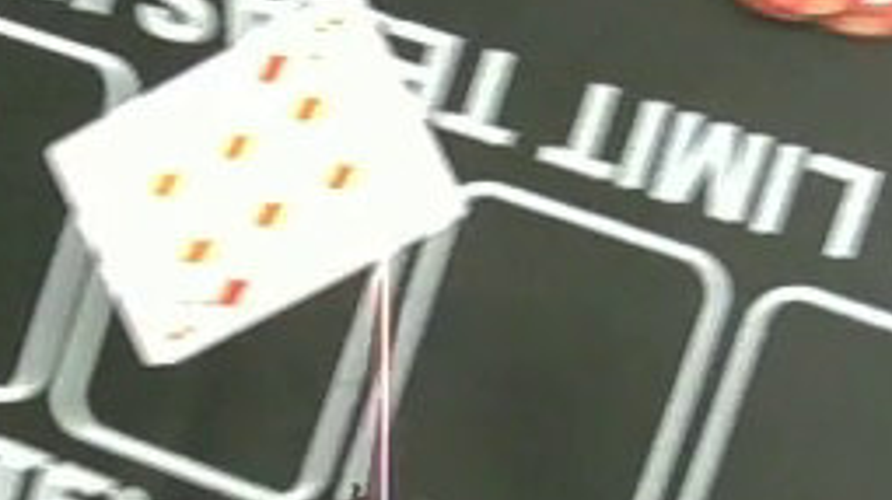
camera fixed. does the card move left or right to get centred horizontally?
[1] left
[2] right

[2]

I'm curious, is the card wider than 0.13m?
[1] Yes
[2] No

[2]

